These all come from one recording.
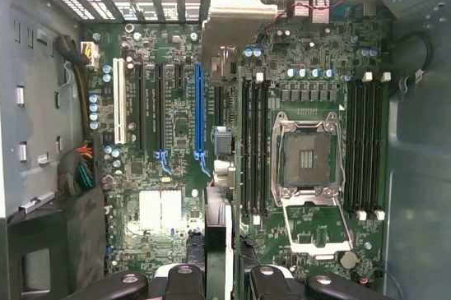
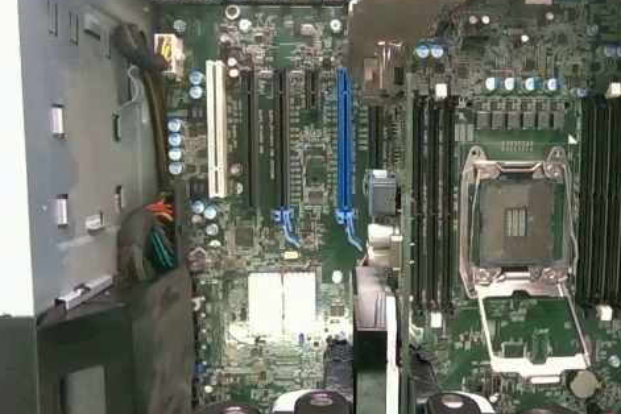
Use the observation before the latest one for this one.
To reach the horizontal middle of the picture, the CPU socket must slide left.
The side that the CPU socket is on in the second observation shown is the right.
